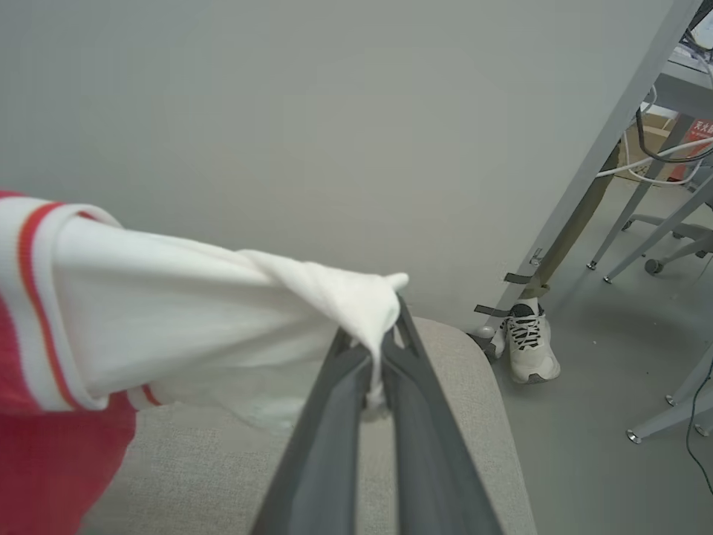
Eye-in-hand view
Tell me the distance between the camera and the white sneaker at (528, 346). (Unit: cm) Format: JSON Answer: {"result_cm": 86.5}
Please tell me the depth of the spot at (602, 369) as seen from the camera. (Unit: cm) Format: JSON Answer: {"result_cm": 103.7}
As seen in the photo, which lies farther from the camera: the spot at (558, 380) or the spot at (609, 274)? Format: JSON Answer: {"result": "spot at (609, 274)"}
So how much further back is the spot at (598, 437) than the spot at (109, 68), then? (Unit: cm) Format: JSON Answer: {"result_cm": 33.1}
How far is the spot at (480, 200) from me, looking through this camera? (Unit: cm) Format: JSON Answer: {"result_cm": 57.7}
